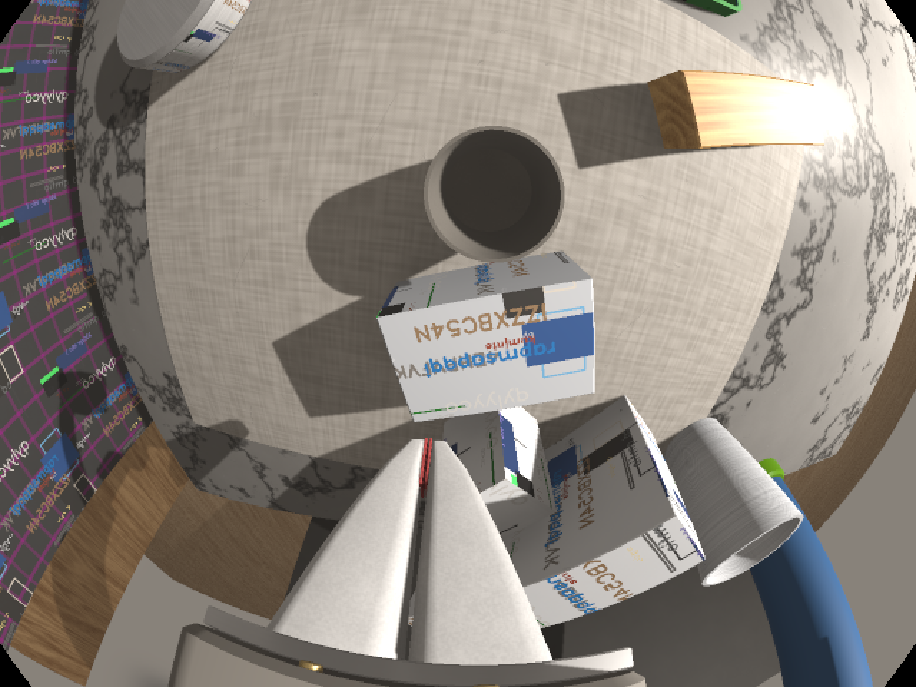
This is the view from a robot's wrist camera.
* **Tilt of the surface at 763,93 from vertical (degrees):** 90 deg
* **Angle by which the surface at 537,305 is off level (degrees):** 0 deg
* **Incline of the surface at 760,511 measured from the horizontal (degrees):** 84 deg
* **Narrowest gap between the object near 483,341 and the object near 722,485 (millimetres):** 121 millimetres
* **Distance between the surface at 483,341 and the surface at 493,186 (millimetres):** 69 millimetres
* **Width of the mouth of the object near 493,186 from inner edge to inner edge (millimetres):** 46 millimetres
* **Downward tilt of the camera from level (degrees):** 61 deg
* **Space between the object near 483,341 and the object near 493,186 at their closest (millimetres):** 9 millimetres
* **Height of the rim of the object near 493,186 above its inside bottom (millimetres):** 35 millimetres
